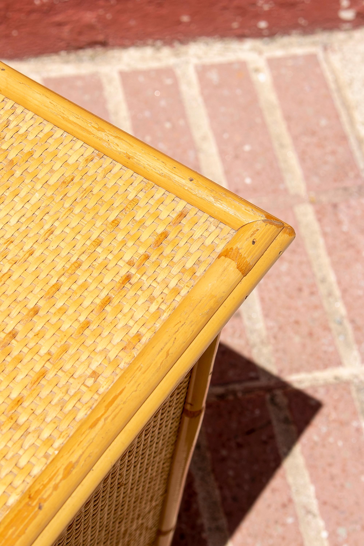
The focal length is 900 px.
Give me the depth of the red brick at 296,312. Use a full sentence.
The camera is separated from the red brick at 296,312 by 1.130 metres.
